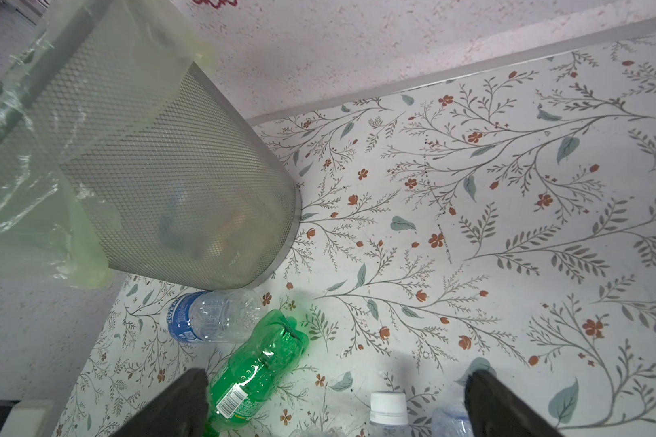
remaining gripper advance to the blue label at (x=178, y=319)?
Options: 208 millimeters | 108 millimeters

208 millimeters

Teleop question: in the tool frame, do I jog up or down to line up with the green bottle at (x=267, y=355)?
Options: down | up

down

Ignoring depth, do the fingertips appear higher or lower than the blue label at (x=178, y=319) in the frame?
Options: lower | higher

lower

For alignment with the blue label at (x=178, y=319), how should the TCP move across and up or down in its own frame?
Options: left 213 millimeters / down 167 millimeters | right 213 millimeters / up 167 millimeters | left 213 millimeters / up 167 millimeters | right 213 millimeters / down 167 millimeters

left 213 millimeters / down 167 millimeters

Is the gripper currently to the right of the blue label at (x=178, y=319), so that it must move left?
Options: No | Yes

Yes

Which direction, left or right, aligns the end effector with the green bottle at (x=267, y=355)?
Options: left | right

left

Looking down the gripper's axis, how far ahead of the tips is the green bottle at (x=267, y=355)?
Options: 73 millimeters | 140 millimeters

140 millimeters

